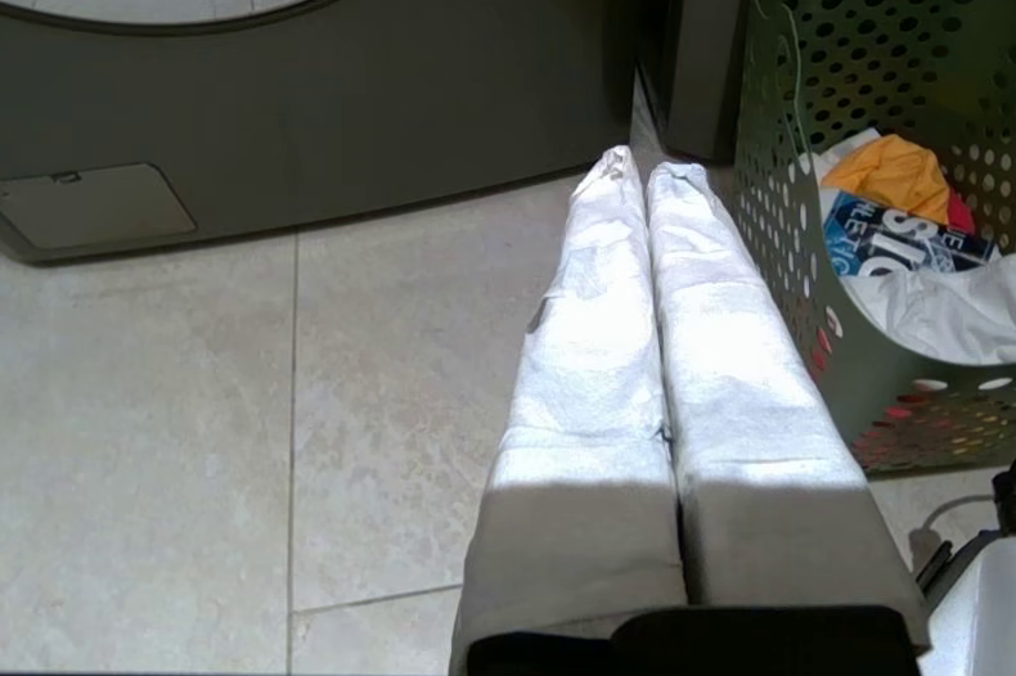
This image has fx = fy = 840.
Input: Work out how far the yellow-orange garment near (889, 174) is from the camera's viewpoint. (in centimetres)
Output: The camera is 79.4 cm from the yellow-orange garment near (889, 174).
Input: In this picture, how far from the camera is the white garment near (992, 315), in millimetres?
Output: Depth: 689 mm.
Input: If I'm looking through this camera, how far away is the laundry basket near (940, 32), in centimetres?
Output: It's 77.5 cm away.
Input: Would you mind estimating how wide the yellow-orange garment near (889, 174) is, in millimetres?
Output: Best guess: 99 mm.
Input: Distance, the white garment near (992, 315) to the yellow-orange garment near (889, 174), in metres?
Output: approx 0.170 m
